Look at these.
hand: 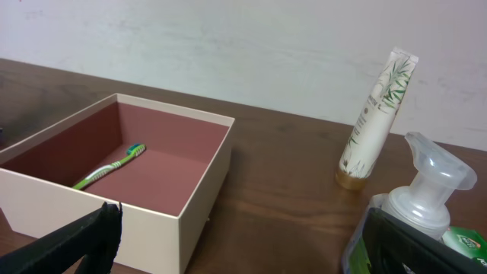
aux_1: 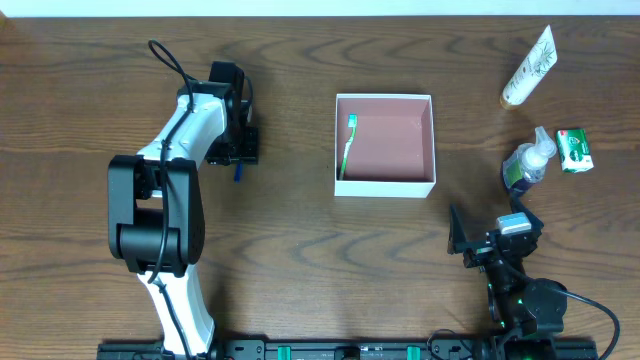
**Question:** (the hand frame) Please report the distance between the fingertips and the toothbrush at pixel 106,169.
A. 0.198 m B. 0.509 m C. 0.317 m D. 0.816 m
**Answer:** C

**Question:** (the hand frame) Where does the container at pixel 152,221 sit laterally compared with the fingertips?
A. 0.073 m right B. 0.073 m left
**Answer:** B

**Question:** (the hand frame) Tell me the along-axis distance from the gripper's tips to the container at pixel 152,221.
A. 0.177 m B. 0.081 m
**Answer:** B

